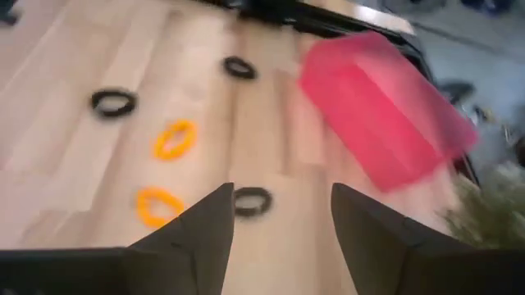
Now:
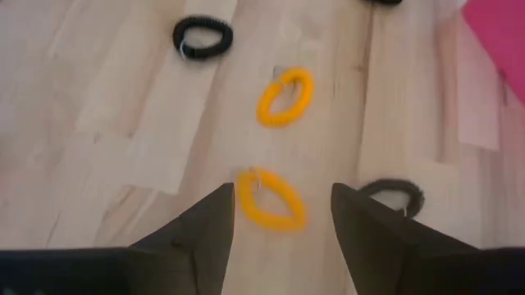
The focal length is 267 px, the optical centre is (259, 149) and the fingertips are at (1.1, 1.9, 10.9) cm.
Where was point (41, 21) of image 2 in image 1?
out of view
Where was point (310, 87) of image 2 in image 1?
[193, 133]
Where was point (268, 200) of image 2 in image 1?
[161, 209]
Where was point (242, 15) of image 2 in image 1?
[144, 87]
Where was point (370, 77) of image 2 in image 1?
[235, 125]
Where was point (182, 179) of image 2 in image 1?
[94, 200]
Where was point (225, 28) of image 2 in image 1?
[131, 95]
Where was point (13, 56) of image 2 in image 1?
out of view
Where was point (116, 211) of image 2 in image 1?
[35, 230]
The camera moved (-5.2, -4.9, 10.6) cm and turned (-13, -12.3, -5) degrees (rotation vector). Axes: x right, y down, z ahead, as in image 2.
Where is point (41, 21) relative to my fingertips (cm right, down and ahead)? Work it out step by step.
In image 1: out of view, so can't triangulate
Depth ≈ 23.0 cm
Right of the camera ≈ -19.0 cm
Down from the camera ≈ -11.1 cm
Offset = (right, down, depth) - fingertips = (-19.0, -11.1, 23.0) - (1.1, 1.9, 10.9) = (-20.1, -13.0, 12.1) cm
Between the fingers? no
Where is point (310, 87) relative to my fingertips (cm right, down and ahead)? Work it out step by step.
In image 1: (193, 133)
Lens distortion: small
Corrected for the turn = (193, 133) rotated by (13, 12.3, 5) degrees = (255, 68)
Disparity in x = 255 - 310 = -55 px
Pixels from centre = 255 - 259 = -4 px
Depth = (focal length · move right - pixels from centre · move ahead) / disparity = (267 · (-5.2) - (-4) · 10.6) / (-55) = (-1388.4 - (-42.4)) / (-55) = -1346 / (-55) = 24.5 cm
Right of the camera = (x - centre x) · depth / focal length = (310 - 259) · 24.5 / 267 = 4.7 cm
Down from the camera = (y - centre y) · depth / focal length = (87 - 149) · 24.5 / 267 = -5.7 cm
Offset = (right, down, depth) - fingertips = (4.7, -5.7, 24.5) - (1.1, 1.9, 10.9) = (3.6, -7.6, 13.6) cm
Between the fingers? no
